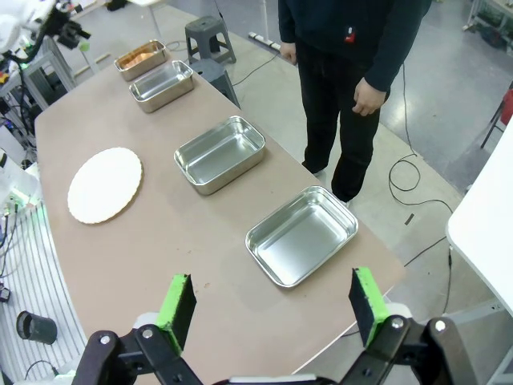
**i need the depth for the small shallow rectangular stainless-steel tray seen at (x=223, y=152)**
67.5 centimeters

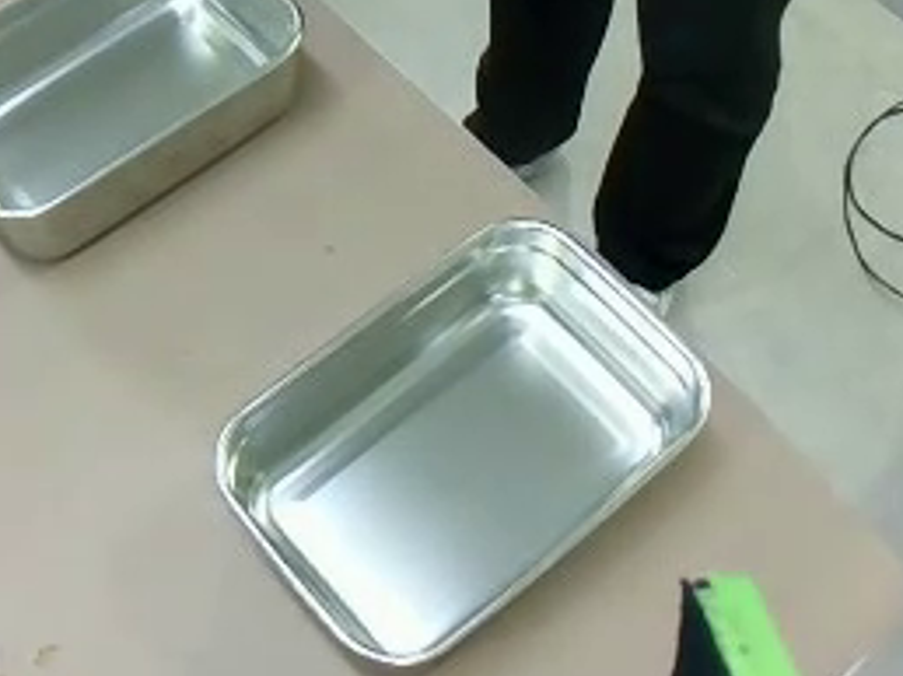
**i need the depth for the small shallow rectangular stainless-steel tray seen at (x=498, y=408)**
55.7 centimeters

